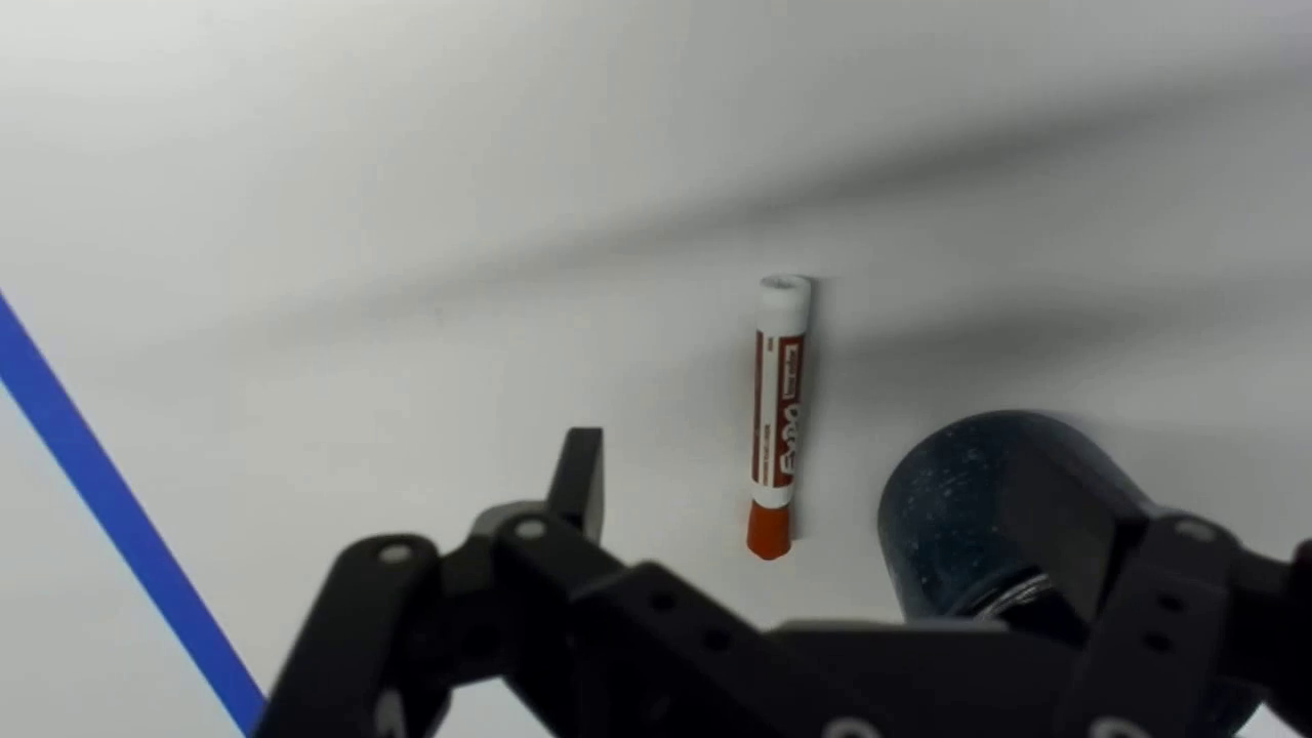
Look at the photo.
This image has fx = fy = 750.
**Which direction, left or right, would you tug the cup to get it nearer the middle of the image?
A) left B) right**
A

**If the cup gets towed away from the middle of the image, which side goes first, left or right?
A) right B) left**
A

